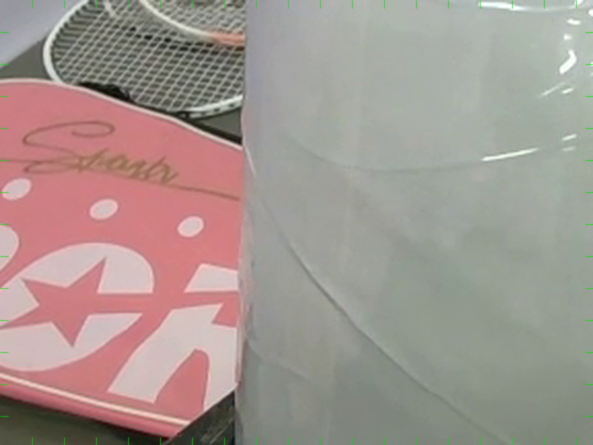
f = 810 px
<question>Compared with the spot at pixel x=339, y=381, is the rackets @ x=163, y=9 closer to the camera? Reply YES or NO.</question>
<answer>NO.</answer>
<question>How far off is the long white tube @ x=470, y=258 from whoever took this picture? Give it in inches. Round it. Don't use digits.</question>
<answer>Three inches.</answer>
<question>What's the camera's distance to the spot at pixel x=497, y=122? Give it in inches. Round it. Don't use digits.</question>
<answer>Three inches.</answer>
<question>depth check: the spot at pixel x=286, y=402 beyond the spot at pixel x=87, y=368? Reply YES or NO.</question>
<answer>NO.</answer>
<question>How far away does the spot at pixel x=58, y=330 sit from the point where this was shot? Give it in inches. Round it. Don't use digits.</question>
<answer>Eighteen inches.</answer>
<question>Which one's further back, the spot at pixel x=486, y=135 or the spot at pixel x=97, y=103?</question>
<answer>The spot at pixel x=97, y=103.</answer>
